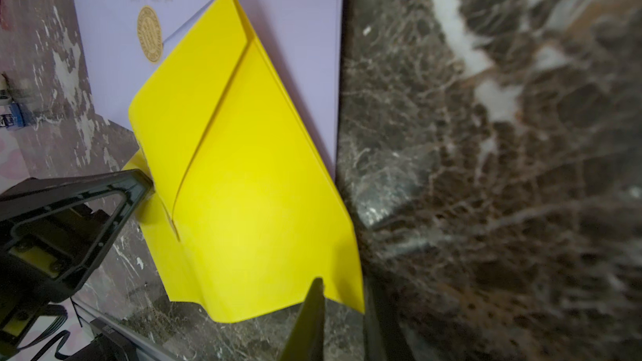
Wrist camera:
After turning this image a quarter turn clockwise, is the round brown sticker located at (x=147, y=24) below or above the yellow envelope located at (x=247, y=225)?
above
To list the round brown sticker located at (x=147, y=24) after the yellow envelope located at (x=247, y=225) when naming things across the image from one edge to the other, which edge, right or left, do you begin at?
right
